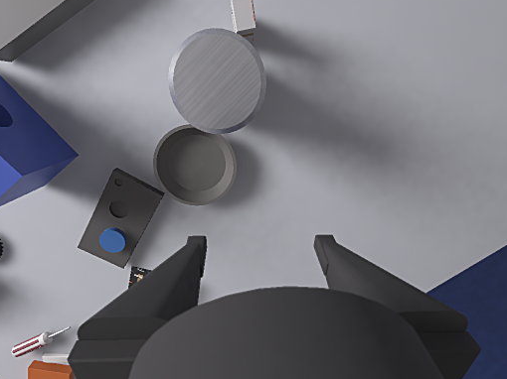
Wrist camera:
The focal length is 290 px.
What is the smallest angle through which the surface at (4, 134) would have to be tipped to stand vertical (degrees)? 0°
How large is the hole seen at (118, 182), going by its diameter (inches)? 0.4 inches
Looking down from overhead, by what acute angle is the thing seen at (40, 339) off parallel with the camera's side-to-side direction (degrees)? 26°
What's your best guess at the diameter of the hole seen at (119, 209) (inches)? 0.9 inches
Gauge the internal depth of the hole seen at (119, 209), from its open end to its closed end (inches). 0.2 inches
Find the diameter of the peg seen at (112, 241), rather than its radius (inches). 1.2 inches
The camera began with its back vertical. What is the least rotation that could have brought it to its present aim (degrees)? 72°
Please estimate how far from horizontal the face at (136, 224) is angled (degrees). 0°
